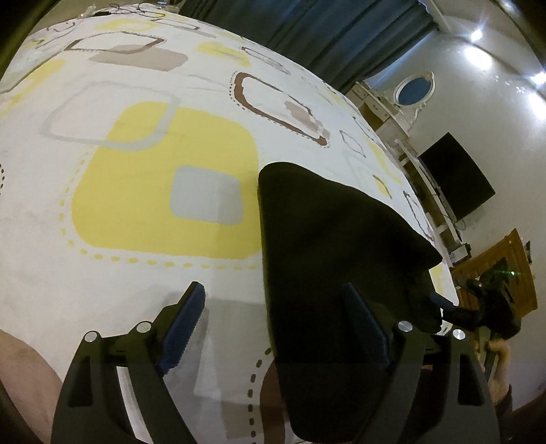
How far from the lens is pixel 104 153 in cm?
12.8

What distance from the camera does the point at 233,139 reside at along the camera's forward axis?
237 mm

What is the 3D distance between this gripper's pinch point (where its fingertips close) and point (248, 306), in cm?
3.0

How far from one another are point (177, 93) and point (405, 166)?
230.5 cm

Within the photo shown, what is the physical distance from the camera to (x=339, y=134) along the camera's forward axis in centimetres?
55.0

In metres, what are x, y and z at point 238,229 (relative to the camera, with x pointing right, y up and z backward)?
(-0.031, 0.000, -0.173)

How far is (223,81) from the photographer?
32.3 cm

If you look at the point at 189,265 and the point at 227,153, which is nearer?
the point at 189,265

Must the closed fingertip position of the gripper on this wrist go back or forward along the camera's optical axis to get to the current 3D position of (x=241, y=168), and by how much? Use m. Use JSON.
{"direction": "forward", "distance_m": 0.085}

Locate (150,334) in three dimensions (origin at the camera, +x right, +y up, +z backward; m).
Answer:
(-0.049, -0.041, -0.064)

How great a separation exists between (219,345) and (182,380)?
0.114ft

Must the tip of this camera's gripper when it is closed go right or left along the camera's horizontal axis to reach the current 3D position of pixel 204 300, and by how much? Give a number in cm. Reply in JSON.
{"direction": "left", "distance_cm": 4.1}

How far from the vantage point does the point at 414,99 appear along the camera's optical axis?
199.8cm

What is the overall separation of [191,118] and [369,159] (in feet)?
1.91

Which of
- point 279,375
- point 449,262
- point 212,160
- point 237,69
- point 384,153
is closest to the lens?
point 279,375

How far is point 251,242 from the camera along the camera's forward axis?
174 millimetres

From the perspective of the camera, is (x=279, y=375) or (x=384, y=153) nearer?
(x=279, y=375)

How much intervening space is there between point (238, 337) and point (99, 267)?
0.335 ft

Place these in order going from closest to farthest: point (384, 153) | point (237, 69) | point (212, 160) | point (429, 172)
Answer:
point (212, 160), point (237, 69), point (384, 153), point (429, 172)

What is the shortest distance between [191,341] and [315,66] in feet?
10.90

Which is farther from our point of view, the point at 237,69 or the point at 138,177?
the point at 237,69

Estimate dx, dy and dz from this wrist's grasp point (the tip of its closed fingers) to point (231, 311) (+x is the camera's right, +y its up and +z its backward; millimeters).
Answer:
(-30, -22, -2)

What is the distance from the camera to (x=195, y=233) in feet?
0.48

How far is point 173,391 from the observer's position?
82 millimetres

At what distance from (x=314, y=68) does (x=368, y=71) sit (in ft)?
2.98

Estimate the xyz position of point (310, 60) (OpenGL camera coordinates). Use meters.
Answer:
(0.503, 2.377, -2.213)

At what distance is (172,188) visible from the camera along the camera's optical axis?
0.509 ft
